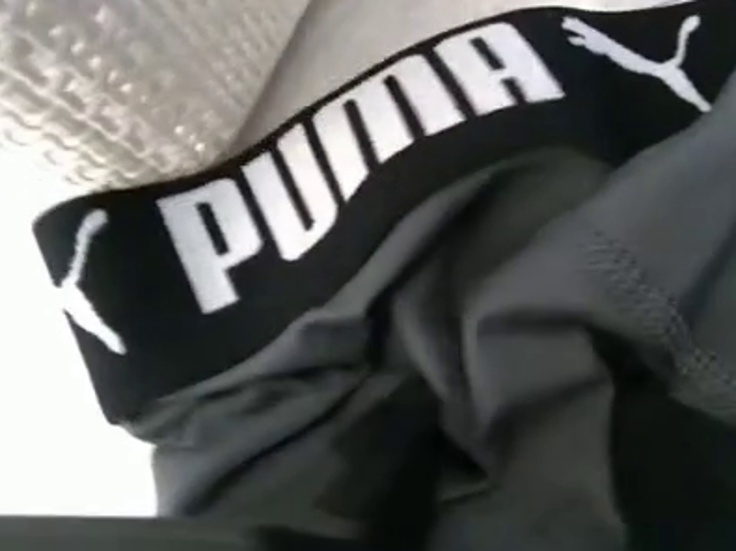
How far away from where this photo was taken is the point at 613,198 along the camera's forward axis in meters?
0.093

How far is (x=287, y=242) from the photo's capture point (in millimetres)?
107

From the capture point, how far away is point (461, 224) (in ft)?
0.335

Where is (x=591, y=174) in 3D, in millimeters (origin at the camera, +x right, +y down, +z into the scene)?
(38, -17, 99)

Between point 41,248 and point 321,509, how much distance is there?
78 millimetres

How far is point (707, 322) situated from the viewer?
90 millimetres

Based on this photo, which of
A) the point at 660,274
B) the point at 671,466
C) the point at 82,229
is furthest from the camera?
the point at 82,229

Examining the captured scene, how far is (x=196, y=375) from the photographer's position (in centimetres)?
10.3

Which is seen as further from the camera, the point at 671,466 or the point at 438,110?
the point at 438,110

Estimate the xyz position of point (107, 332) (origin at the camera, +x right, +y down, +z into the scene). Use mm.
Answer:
(-43, 10, 107)

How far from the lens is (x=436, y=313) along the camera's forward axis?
0.099 m

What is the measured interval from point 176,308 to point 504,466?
0.202ft

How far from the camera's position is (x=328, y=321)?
99 mm

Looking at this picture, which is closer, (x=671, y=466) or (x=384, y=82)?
(x=671, y=466)

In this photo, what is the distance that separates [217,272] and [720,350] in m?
0.085

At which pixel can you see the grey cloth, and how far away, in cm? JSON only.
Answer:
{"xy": [593, 332], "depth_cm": 9.2}

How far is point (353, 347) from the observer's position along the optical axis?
0.327 feet

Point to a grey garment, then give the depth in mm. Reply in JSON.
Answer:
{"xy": [481, 386], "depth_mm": 93}
